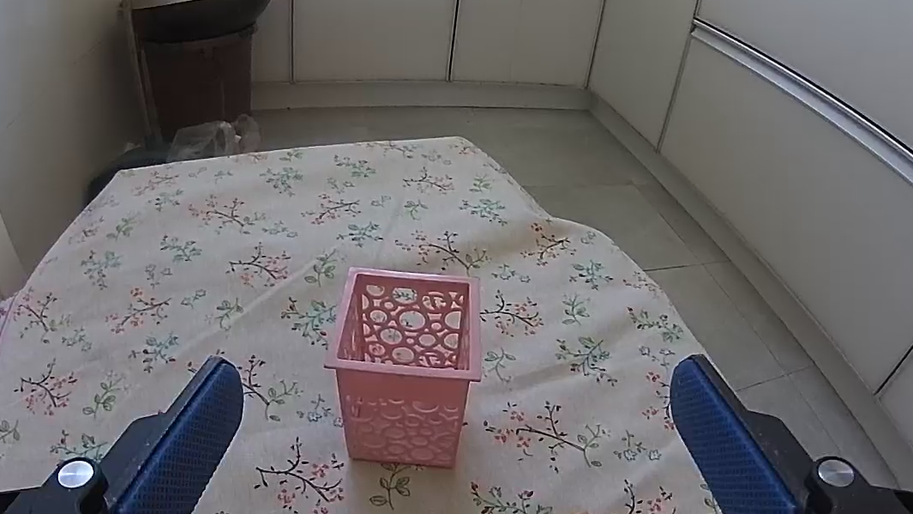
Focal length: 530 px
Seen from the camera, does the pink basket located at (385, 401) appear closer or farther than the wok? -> closer
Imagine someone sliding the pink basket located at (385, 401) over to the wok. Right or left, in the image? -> left
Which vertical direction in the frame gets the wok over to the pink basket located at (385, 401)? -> down
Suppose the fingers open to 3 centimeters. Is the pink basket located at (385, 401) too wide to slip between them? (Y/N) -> Y
